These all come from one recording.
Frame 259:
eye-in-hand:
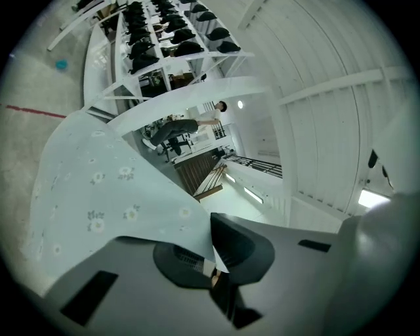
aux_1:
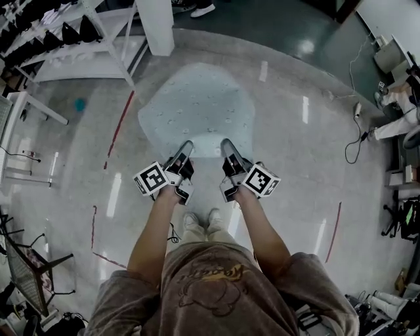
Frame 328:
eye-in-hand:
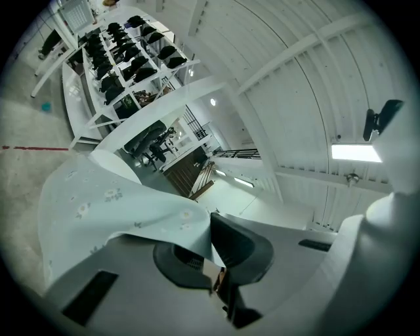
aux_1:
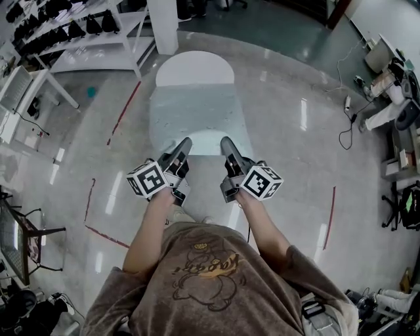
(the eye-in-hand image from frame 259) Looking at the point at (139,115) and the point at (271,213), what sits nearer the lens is the point at (139,115).
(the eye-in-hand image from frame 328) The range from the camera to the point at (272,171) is 2.26 m.
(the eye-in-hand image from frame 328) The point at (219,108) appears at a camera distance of 6.76 m.
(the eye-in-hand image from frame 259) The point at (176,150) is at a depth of 2.30 m.
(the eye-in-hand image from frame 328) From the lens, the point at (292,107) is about 1.19 m away.
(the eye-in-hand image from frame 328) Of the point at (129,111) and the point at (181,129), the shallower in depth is the point at (129,111).
